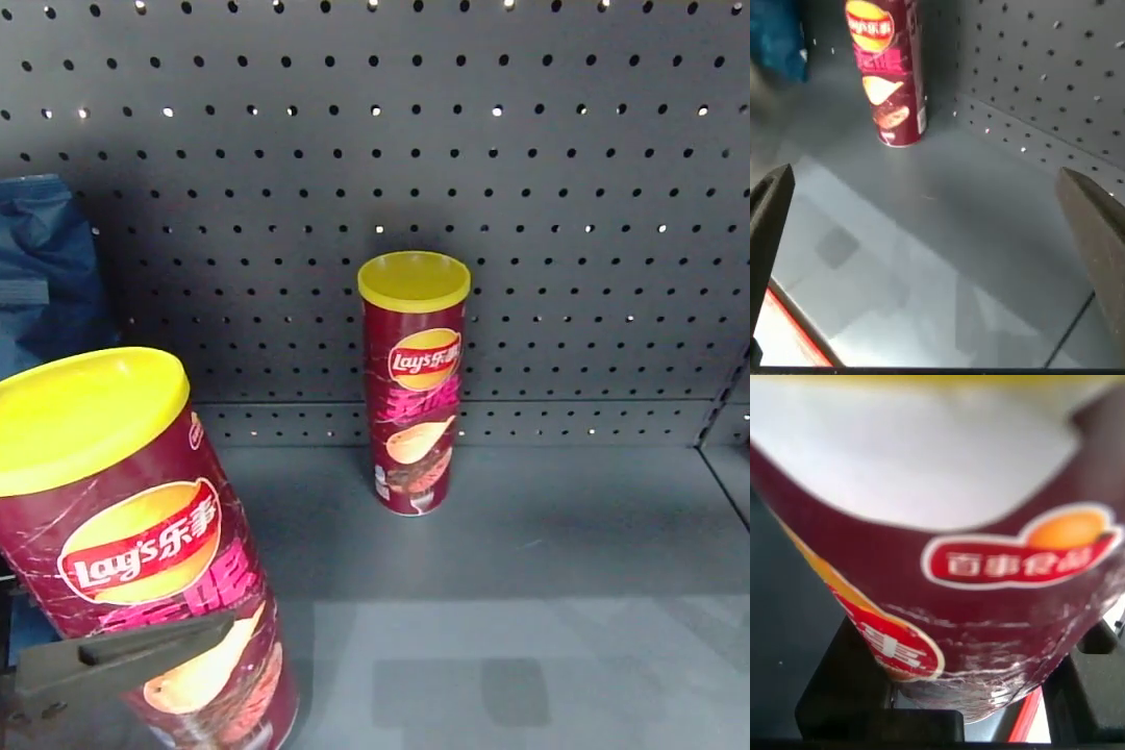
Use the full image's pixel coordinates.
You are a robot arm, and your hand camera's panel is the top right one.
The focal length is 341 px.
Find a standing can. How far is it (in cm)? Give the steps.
Location: (888, 68)
Edges: (861, 75), (921, 67)
Size in pixels = √((921 − 861)² + (75 − 67)²) = 61 px
True size ≈ 6.3 cm
Depth = focal length × true size / size in pixels = 341 × 6.3 / 61 = 35.2 cm
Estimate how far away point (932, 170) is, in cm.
41.0
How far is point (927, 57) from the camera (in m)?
0.392
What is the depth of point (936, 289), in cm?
33.7
